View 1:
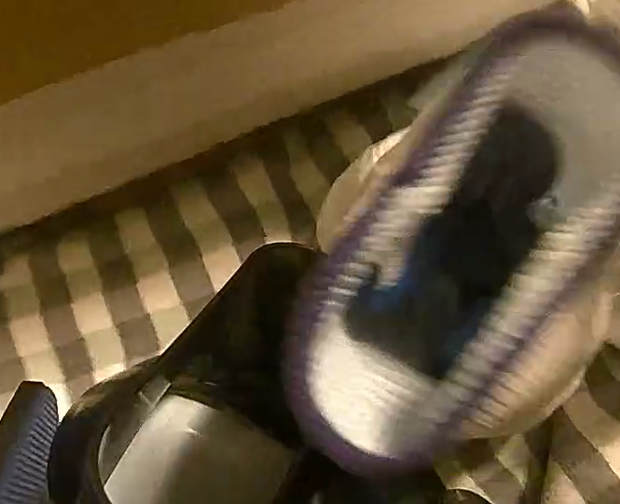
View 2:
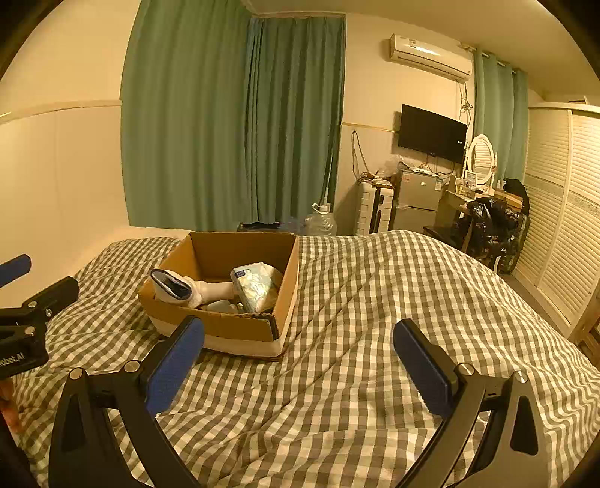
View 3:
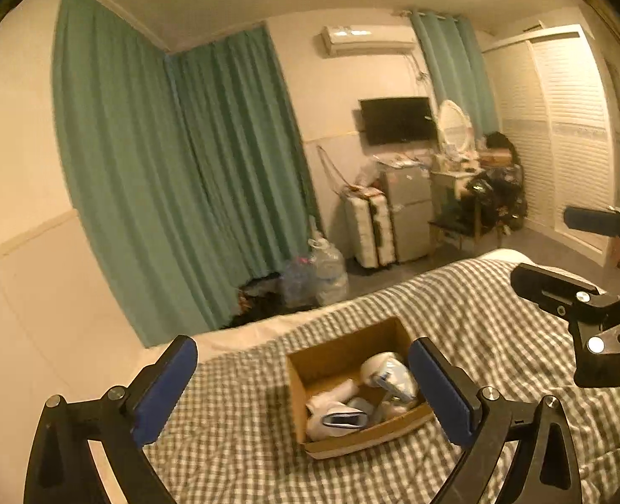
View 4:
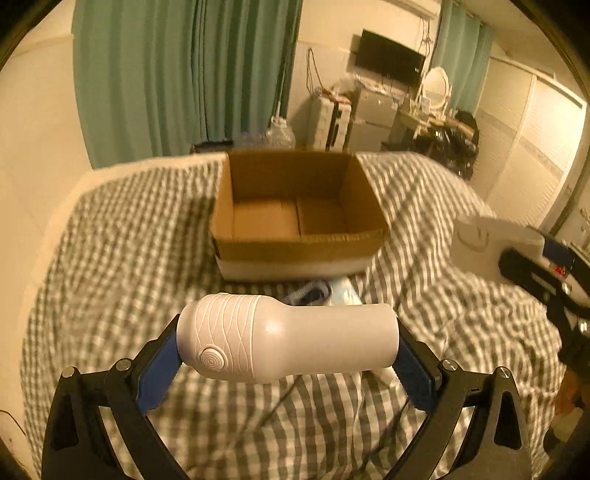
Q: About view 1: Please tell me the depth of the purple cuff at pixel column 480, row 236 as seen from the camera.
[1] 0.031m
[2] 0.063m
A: 2
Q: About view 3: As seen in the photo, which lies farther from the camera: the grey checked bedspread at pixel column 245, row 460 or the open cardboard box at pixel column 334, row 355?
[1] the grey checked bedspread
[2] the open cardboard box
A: 2
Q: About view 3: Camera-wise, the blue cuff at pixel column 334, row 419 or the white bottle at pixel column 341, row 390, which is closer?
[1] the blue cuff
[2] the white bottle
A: 1
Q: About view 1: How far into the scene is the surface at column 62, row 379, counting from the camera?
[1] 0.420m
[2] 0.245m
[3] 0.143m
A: 3
